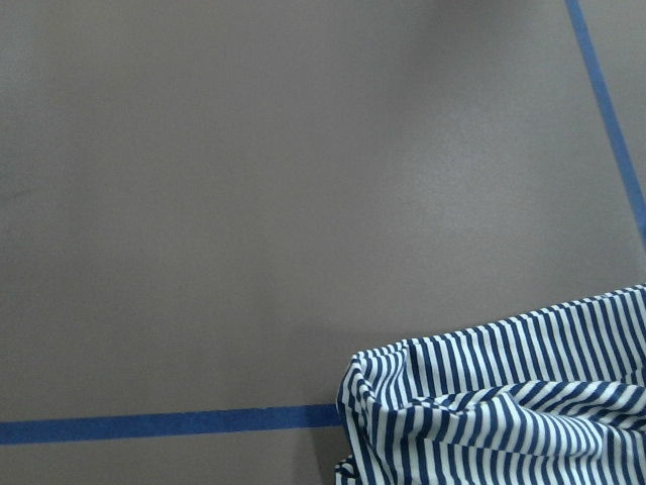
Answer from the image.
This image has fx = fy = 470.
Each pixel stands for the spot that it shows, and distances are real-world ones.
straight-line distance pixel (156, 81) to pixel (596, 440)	30.6 cm
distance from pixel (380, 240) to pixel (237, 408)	11.4 cm
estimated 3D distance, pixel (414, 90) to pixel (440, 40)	4.5 cm
